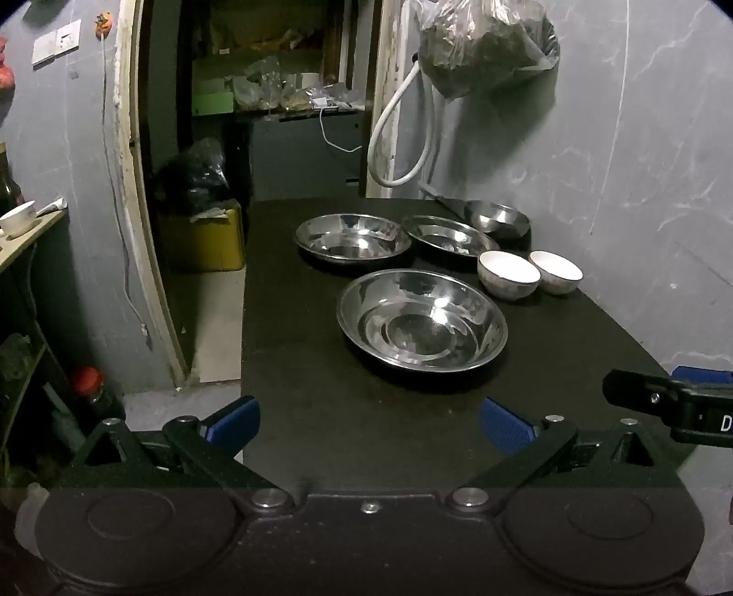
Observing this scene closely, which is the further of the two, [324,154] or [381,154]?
[324,154]

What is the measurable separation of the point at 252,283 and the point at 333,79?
1858mm

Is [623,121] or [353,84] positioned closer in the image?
[623,121]

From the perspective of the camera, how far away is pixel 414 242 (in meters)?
0.488

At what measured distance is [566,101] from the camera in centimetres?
41.3

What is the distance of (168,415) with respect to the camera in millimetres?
1052

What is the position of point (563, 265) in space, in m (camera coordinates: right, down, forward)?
(0.290, -0.077, 0.458)

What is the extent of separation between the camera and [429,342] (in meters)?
0.326

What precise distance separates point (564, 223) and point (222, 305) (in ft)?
5.003

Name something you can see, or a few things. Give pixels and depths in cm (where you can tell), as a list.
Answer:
- white hose (373, 146): 75.6 cm
- black table (321, 413): 25.6 cm
- steel bowl (497, 220)
- doorway (275, 138): 110.4 cm
- filled plastic bag (486, 46): 40.5 cm

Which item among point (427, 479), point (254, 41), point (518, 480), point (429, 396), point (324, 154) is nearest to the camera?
point (518, 480)

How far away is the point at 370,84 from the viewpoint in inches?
33.41

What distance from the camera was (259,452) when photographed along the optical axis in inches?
8.69

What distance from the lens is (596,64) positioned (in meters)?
0.328

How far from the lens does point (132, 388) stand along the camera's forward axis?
3.548 feet

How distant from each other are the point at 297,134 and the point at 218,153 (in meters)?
0.792

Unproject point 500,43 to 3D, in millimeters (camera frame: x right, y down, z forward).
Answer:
(204, -433, 388)

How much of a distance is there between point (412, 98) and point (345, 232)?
1.898ft
